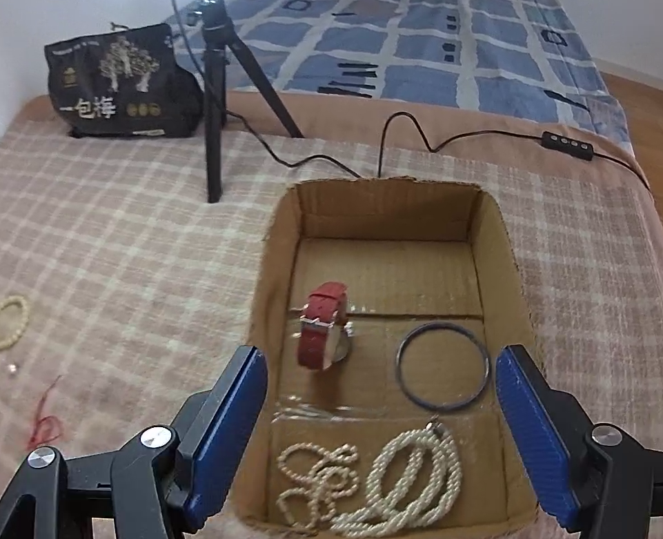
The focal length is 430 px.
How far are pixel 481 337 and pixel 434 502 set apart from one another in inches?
5.17

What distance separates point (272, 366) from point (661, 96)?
1.718 m

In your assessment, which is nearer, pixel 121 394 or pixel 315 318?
pixel 315 318

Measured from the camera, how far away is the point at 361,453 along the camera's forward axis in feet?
0.849

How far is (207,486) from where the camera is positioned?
7.5cm

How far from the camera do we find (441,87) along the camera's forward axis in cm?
57.0

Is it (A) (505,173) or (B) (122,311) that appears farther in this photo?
(A) (505,173)

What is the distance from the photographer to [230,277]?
36.0 centimetres

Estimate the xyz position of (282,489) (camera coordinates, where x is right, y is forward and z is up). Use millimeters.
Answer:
(-35, 248, -142)

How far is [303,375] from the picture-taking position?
0.982 feet

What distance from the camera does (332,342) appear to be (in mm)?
281

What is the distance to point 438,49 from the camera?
2.165ft

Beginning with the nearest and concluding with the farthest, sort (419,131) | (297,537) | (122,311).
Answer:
(297,537), (122,311), (419,131)

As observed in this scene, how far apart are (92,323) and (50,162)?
1.005ft

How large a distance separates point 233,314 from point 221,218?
0.113m

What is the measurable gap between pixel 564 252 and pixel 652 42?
146.4 centimetres

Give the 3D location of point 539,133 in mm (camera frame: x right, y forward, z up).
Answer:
(258, 466, 169)

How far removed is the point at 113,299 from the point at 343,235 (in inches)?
8.66

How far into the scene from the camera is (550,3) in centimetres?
88.9

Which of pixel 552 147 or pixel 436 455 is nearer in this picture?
pixel 436 455

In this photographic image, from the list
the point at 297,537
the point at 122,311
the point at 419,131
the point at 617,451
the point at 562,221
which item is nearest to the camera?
the point at 617,451

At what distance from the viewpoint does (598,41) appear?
3.842 ft

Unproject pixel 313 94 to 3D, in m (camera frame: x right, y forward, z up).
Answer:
(-0.028, 0.536, 0.234)
